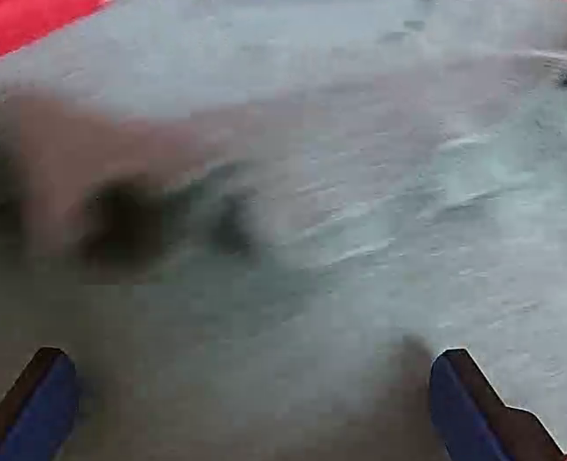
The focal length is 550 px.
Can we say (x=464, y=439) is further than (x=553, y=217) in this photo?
No

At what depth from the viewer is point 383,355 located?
5.13 inches

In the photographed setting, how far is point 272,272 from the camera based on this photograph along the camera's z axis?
139 mm

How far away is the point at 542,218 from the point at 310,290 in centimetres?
7.6

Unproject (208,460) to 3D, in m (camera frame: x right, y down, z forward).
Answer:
(-0.017, 0.053, 0.117)

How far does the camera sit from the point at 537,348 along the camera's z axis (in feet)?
0.433

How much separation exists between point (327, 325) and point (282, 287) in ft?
0.049

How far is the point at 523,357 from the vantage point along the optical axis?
0.428 feet

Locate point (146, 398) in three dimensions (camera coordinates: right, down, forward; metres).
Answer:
(-0.032, 0.040, 0.123)

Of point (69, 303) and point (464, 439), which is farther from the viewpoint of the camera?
point (69, 303)

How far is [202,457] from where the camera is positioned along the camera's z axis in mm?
117

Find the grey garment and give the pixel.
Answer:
(247,225)

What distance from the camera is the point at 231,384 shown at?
12.5 cm

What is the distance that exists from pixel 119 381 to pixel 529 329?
106 millimetres

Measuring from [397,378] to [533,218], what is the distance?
0.217 ft

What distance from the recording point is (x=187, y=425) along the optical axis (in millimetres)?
120

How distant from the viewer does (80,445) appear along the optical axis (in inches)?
4.57
